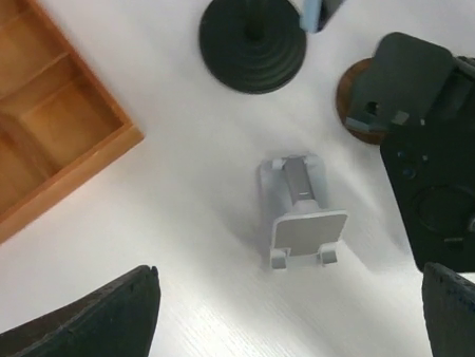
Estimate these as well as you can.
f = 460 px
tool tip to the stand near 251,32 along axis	13.5 in
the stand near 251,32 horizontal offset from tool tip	Left: 1.5 in
